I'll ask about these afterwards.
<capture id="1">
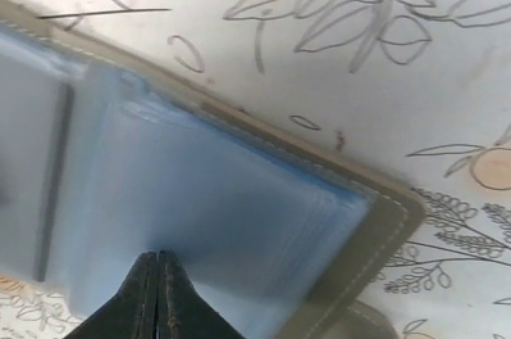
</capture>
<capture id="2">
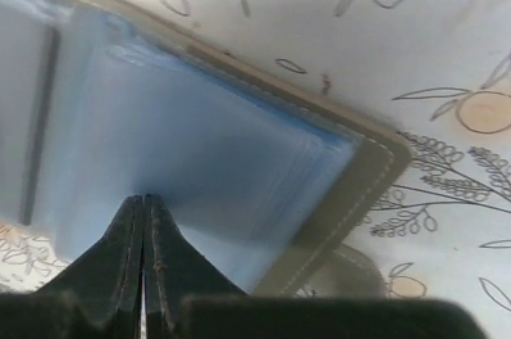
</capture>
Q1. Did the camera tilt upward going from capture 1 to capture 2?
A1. no

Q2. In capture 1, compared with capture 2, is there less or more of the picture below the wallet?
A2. less

